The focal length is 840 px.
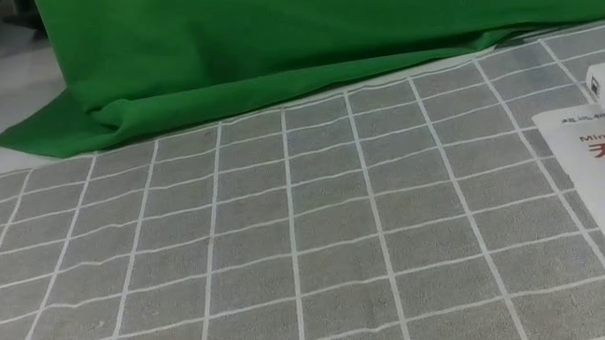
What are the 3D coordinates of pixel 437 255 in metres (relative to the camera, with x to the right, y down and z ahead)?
(0.063, 0.040, 0.392)

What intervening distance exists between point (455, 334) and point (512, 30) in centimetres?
30.5

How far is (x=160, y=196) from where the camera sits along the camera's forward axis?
0.520m

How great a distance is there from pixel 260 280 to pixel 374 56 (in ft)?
0.786

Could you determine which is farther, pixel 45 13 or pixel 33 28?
pixel 33 28

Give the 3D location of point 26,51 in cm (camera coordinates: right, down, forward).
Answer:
(-27.2, -11.5, 85.5)

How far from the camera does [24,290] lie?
0.463 meters

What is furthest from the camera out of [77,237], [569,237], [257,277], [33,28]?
[33,28]

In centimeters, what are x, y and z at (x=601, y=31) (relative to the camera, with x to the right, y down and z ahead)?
(19.6, -9.0, 55.8)

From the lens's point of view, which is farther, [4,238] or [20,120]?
[20,120]

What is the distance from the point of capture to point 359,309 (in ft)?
1.221

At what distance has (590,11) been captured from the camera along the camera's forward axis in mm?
578

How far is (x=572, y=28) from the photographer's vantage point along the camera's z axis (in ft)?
1.878

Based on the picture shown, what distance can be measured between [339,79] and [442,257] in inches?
9.06

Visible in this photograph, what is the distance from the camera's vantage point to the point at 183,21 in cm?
59.4

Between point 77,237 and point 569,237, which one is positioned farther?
point 77,237

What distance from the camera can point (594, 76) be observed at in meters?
0.430

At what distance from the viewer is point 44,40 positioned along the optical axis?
86.8cm

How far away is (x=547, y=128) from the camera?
466 mm

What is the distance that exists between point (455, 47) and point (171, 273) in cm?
26.7

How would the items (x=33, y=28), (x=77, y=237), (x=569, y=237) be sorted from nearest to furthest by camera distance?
(x=569, y=237)
(x=77, y=237)
(x=33, y=28)

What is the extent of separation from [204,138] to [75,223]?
0.108 meters

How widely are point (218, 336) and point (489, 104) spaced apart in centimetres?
23.1
